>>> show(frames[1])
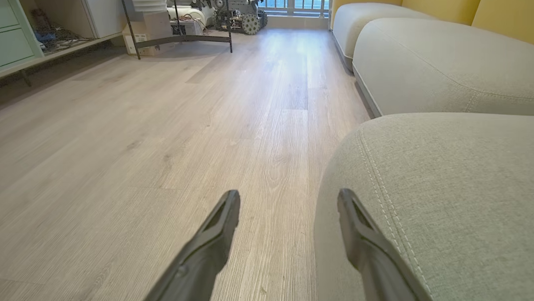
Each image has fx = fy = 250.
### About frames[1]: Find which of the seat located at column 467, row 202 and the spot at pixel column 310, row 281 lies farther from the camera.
the spot at pixel column 310, row 281

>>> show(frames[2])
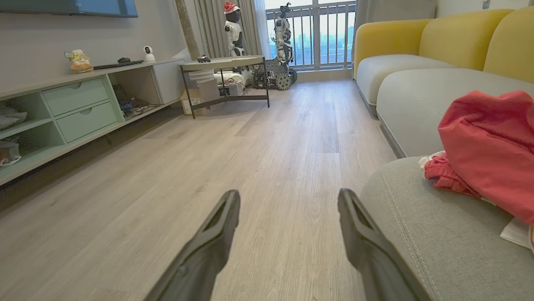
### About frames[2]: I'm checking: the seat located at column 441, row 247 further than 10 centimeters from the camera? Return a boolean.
true

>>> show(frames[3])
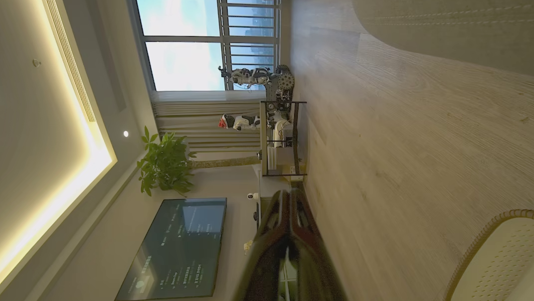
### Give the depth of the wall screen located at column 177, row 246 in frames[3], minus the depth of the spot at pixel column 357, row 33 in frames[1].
100.9 centimeters

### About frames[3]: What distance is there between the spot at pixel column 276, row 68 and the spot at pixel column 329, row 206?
242.5 centimeters

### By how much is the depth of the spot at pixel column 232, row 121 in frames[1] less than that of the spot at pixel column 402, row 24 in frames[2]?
133.5 centimeters

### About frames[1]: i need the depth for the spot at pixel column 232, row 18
310.4 centimeters

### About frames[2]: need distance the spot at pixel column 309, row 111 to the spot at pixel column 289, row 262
166.0 centimeters

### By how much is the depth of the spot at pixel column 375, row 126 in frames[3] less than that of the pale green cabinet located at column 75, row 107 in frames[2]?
47.9 centimeters

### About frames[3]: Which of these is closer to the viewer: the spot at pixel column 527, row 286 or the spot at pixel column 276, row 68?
the spot at pixel column 527, row 286

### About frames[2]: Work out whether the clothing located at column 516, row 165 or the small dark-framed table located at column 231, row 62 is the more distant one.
the small dark-framed table

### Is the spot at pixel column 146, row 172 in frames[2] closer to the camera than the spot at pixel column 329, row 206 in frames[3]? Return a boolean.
true

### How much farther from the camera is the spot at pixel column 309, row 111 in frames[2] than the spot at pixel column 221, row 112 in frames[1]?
100.8 centimeters

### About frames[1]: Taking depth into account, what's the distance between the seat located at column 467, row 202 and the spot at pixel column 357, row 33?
159.0 centimeters

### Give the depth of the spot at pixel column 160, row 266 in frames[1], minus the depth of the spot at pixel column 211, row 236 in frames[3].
-203.8 centimeters

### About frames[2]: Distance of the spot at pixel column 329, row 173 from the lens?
117.3 centimeters

